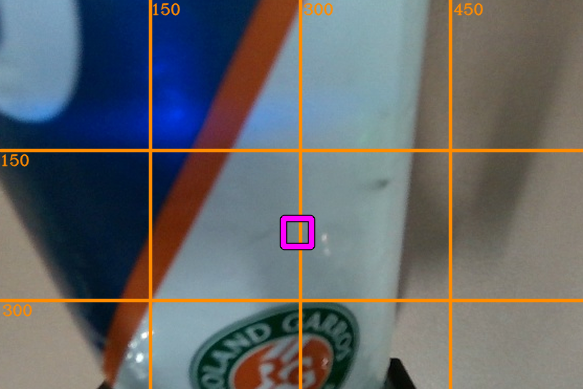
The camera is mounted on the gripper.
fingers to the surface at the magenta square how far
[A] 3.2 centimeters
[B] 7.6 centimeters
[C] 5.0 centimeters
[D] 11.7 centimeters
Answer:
[D]
